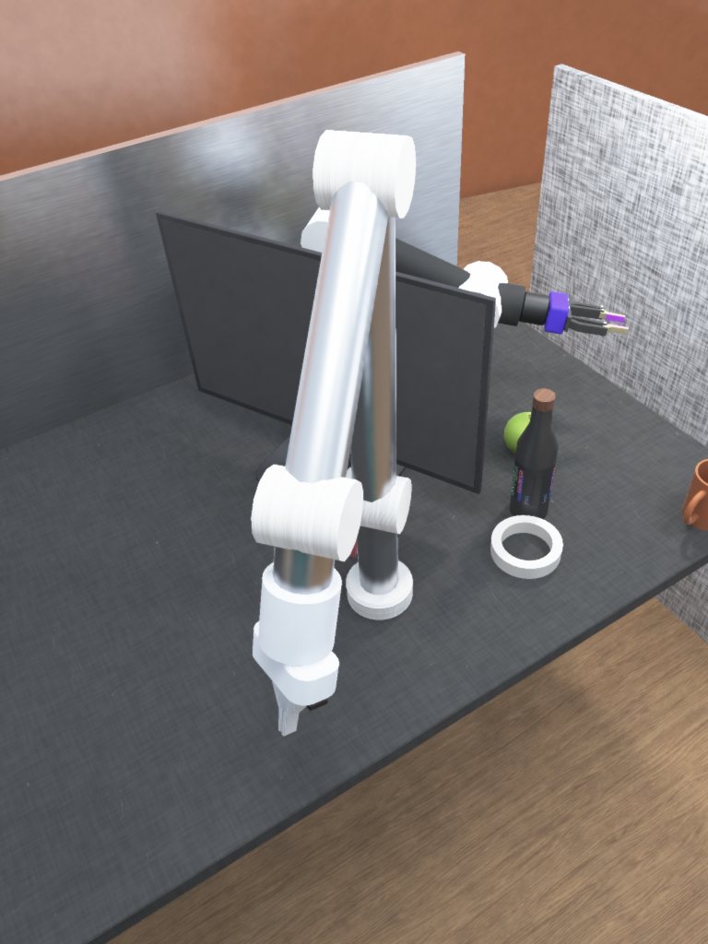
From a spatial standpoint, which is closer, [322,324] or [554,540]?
[322,324]

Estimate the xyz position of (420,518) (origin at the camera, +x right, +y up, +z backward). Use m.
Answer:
(0.106, -0.074, -1.271)

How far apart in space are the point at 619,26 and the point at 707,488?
3069mm

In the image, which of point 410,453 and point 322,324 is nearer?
point 322,324

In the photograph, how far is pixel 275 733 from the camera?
1020 millimetres

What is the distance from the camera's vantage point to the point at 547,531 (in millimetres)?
1207

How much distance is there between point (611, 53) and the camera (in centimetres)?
352.6

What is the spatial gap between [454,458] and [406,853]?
94.0 centimetres

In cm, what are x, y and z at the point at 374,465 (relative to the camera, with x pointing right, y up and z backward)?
(2.5, 0.8, -95.6)

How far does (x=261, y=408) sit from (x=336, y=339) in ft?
2.17

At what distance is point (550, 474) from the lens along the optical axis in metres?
1.19

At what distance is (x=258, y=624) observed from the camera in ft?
2.62

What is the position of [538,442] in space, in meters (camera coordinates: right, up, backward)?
(0.265, 0.043, -1.146)

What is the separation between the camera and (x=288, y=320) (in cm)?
117.8

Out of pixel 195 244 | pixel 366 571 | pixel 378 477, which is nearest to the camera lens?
pixel 378 477

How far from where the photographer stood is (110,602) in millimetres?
1186

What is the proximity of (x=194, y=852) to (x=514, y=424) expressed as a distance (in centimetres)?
79.4

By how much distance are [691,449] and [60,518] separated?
1060 millimetres

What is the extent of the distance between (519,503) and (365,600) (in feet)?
0.97

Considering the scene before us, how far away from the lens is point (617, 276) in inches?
68.13

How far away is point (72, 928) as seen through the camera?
86.8cm

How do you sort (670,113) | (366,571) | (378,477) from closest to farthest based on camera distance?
(378,477) < (366,571) < (670,113)

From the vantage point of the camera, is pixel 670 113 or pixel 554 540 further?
pixel 670 113
